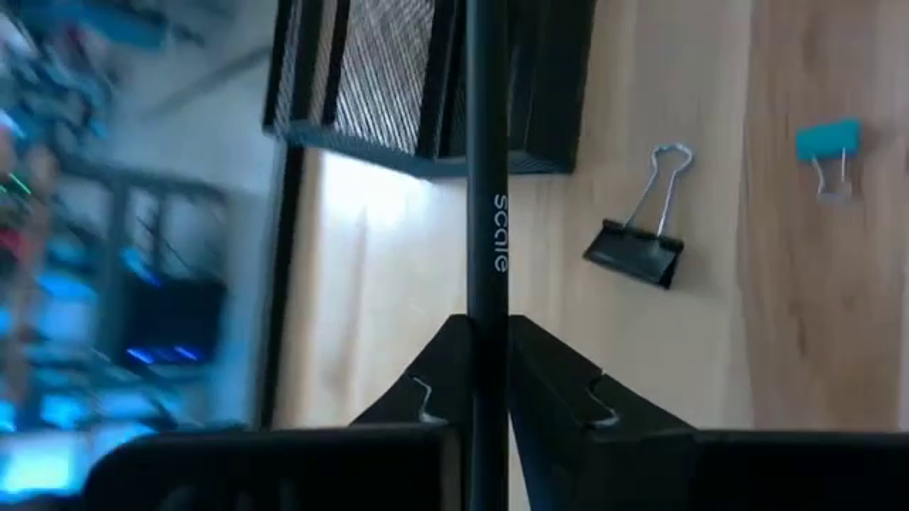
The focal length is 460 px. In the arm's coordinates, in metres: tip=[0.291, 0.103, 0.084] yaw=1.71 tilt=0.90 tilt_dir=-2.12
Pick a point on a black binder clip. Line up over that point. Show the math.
Black binder clip: pixel (635, 244)
Spot straight below the gripper: (670, 339)
Offset right in the image ~ -0.009 m
Offset up in the image ~ 0.040 m
Image right, in the arm's axes = (cos(yaw), sin(yaw)) = (cos(1.71), sin(1.71)) = (-0.139, 0.990)
Image up, in the arm's axes = (-sin(yaw), cos(yaw)) = (-0.990, -0.139)
Move = offset right * image right + offset up * image up = -0.009 * (-0.139, 0.990) + 0.040 * (-0.990, -0.139) = (-0.038, -0.014) m
Target = tip + move = (0.291, 0.103) + (-0.038, -0.014) = (0.253, 0.089) m
Distance to move = sqrt((-0.038)**2 + (-0.014)**2) = 0.040 m
Lined up to begin with (within 0.02 m)? 0.040 >= 0.02, so no
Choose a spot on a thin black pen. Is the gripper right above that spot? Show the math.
Thin black pen: pixel (487, 213)
Spot straight below the gripper: (670, 339)
Offset right in the image ~ 0.012 m (measured parallel to the ground, though from here the point appears left of the landing spot)
Offset up in the image ~ 0.026 m
Image right, in the arm's axes = (cos(yaw), sin(yaw)) = (cos(1.71), sin(1.71)) = (-0.139, 0.990)
Image up, in the arm's axes = (-sin(yaw), cos(yaw)) = (-0.990, -0.139)
Move = offset right * image right + offset up * image up = 0.012 * (-0.139, 0.990) + 0.026 * (-0.990, -0.139) = (-0.027, 0.008) m
Target = tip + move = (0.291, 0.103) + (-0.027, 0.008) = (0.264, 0.111) m
Distance to move = sqrt((-0.027)**2 + 0.008**2) = 0.028 m
Lined up (within 0.02 m)? 0.028 >= 0.02, so no
